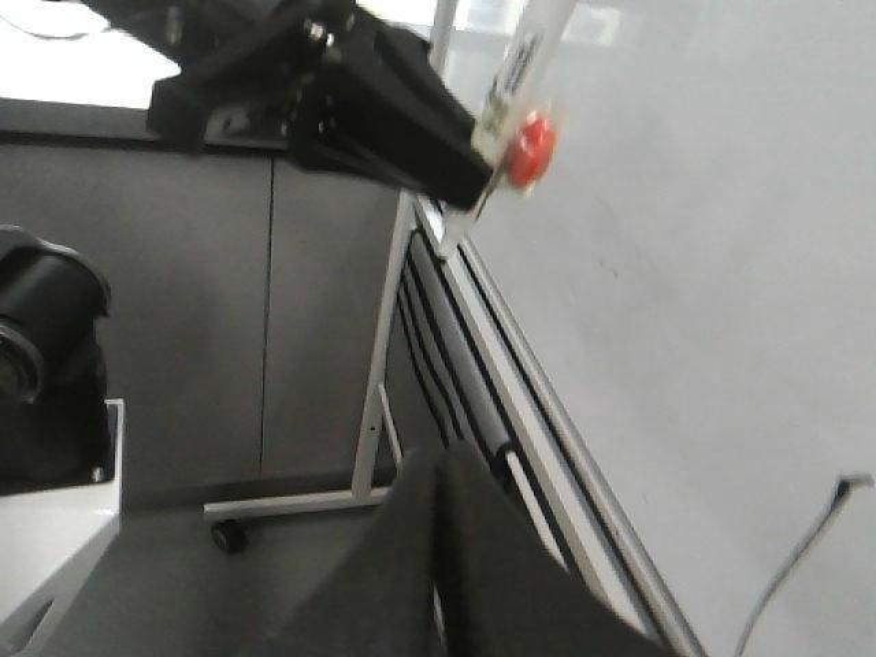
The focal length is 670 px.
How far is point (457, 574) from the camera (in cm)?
8.0
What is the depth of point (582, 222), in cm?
46.9
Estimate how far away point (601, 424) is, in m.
0.444
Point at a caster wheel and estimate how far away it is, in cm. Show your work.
Pixel: (229, 537)
Endpoints: (221, 521), (237, 552)
Apparent size = √((237 - 221)² + (552 - 521)²) = 35 px
Physical size ≈ 6.4 cm
Distance = focal length × physical size / apparent size = 670 × 6.4 / 35 = 122.5 cm
